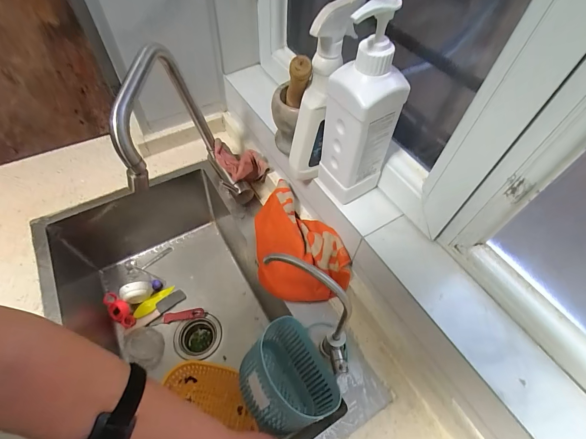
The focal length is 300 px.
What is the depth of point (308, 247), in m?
0.530
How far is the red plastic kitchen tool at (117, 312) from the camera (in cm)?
71.3
